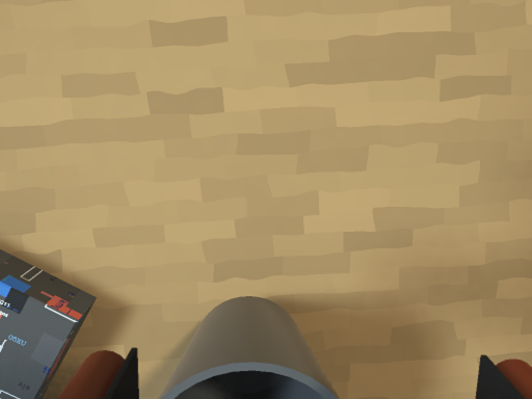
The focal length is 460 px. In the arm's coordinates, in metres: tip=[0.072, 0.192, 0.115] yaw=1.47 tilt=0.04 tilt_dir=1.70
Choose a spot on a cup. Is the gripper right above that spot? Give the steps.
Cup: pixel (248, 347)
Where the gripper would land: (272, 227)
Gap right in the image ≈ -0.012 m
Gap up in the image ≈ -0.027 m
Image right, in the arm's axes = (cos(yaw), sin(yaw)) = (cos(1.47), sin(1.47)) = (0.101, 0.995)
Image up, in the arm's axes = (-sin(yaw), cos(yaw)) = (-0.995, 0.101)
Move = gap right × image right + gap up × image up = -0.012 × (0.101, 0.995) + (-0.027) × (-0.995, 0.101) = (0.026, -0.015) m
Target = tip + move = (0.072, 0.192) + (0.026, -0.015) = (0.098, 0.177) m
Length of the move = √(0.026² + (-0.015)²) = 0.030 m
Lined up (within 0.02 m)? 0.030 ≥ 0.02, so no
